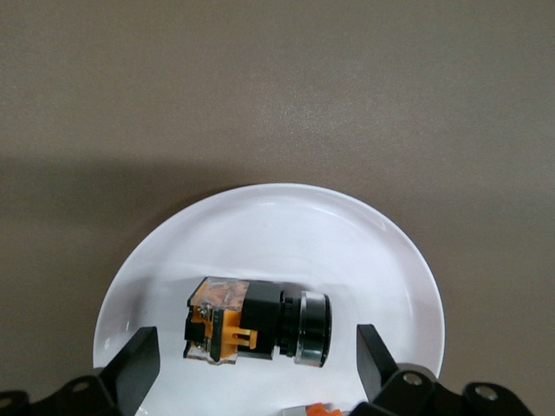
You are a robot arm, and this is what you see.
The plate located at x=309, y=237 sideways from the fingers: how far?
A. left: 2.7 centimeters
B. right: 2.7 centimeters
B. right: 2.7 centimeters
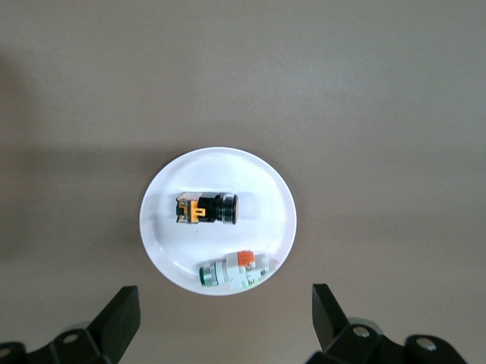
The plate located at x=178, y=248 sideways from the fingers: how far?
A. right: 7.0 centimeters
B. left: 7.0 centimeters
B. left: 7.0 centimeters
